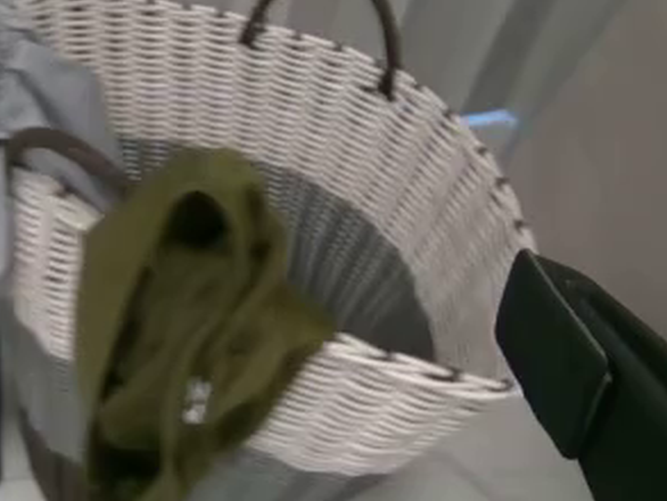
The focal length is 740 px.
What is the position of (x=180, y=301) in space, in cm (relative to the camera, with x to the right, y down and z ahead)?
(-8.0, 2.7, 37.8)

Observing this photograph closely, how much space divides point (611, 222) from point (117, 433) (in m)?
0.98

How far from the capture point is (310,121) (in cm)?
71.1

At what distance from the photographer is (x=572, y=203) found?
1285mm

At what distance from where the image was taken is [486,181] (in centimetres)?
60.5

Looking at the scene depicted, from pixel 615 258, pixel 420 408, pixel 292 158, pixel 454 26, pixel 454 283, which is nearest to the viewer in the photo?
pixel 420 408

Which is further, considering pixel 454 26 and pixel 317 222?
pixel 454 26

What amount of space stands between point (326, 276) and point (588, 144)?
0.66 m

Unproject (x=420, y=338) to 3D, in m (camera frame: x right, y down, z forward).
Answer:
(0.072, 0.078, 0.675)

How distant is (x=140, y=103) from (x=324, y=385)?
1.325 feet

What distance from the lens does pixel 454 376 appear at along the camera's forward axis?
1.483 ft

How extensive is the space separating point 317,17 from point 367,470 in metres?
0.98

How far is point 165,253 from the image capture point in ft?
1.23

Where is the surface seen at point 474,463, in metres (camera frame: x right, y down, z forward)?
(0.174, 0.272, 0.981)

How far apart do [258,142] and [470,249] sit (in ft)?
0.80

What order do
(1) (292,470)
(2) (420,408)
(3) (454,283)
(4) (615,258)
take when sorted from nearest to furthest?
(2) (420,408) → (1) (292,470) → (3) (454,283) → (4) (615,258)

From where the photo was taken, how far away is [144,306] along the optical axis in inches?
15.14

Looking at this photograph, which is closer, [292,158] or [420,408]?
[420,408]

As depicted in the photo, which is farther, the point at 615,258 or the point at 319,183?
the point at 615,258

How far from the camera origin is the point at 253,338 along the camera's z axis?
400 millimetres

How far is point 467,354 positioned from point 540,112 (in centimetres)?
87.1

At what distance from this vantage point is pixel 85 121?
0.46 meters

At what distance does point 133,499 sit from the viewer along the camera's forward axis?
442mm
